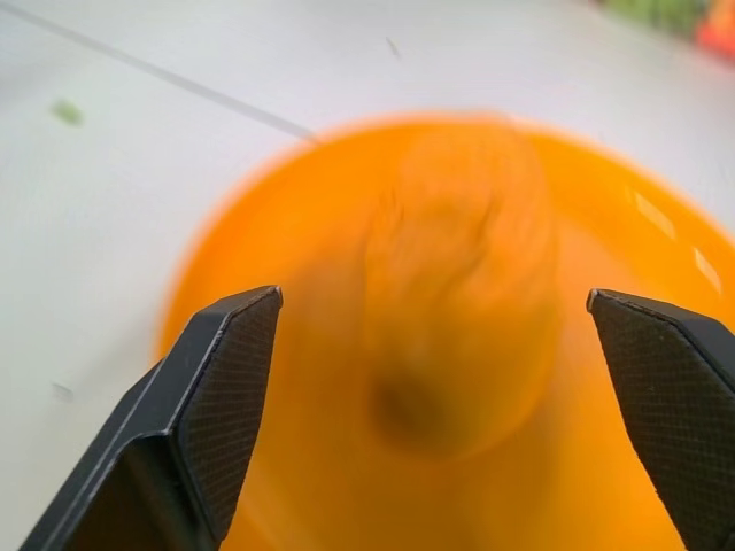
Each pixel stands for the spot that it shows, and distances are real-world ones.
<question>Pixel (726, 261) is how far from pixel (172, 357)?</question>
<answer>Just about 21 cm.</answer>
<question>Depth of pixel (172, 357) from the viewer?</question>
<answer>That's 7 cm.</answer>
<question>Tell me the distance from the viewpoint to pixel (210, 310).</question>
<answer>Estimated at 8 cm.</answer>
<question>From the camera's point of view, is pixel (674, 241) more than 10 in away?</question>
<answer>Nope</answer>
